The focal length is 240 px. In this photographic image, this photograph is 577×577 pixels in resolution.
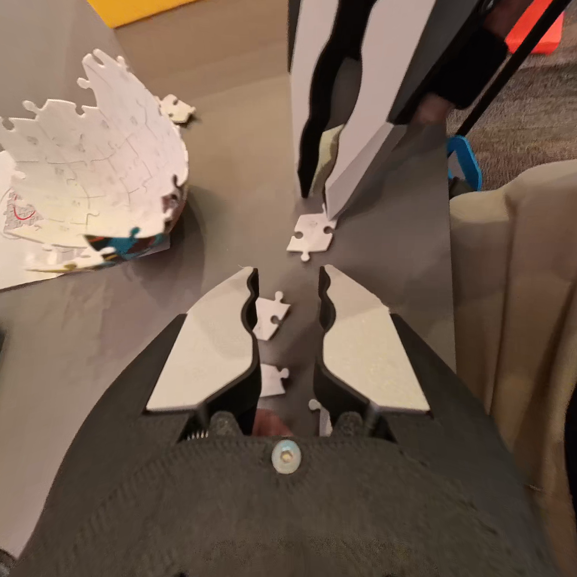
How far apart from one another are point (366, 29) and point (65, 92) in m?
0.312

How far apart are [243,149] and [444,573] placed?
0.739 ft

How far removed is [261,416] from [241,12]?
0.343 meters

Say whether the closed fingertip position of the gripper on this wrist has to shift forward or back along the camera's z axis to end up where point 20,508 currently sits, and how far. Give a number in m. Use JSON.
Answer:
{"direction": "forward", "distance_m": 0.020}

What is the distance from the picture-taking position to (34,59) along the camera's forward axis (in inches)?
10.47

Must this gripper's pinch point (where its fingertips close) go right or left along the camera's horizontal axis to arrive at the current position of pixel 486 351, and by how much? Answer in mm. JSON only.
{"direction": "right", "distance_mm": 132}

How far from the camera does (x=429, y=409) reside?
0.061 m

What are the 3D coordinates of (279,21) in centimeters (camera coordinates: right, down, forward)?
(-0.8, -23.5, 21.3)

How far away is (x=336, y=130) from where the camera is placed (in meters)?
0.180

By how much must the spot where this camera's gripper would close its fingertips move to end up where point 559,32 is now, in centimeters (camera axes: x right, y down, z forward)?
(96.0, -89.7, 71.6)

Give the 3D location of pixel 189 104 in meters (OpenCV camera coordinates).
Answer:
(-0.086, -0.161, 0.212)

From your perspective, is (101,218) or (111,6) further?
(111,6)

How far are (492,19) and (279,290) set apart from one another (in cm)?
15.0

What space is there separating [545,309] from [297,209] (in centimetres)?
16.8

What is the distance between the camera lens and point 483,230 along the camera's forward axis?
0.188m

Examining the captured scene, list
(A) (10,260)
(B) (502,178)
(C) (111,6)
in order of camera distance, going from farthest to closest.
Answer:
(B) (502,178) → (C) (111,6) → (A) (10,260)

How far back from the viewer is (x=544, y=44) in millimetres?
865

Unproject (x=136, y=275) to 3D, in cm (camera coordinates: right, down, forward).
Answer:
(-11.6, -1.0, 18.5)

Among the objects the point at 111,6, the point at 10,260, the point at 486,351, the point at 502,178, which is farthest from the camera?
the point at 502,178

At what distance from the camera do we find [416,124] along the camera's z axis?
0.170 m

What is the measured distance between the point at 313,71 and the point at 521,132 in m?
1.175

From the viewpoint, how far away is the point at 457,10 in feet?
0.241

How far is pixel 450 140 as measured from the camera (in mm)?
589

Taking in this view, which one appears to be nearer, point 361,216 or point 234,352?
point 234,352

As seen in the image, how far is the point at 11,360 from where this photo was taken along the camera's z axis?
18.9 cm

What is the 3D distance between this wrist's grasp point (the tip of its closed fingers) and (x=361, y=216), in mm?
65

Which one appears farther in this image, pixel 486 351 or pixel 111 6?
pixel 111 6
